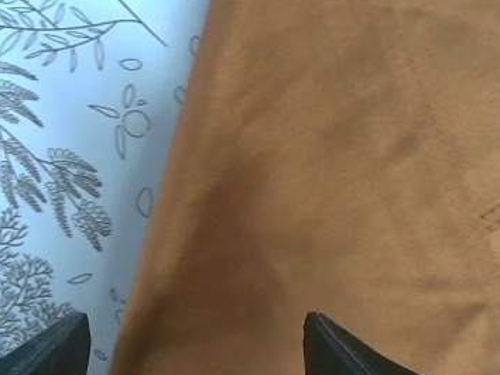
The cloth near 411,158, relative to the gripper: left side or right side? Answer in JSON.
=> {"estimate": "right"}
How far in front of the tool tip does the cloth near 411,158 sit along the tool axis, ignoring sideways offset? Report lengths in millimetres. Answer in JSON.
=> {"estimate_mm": 49}
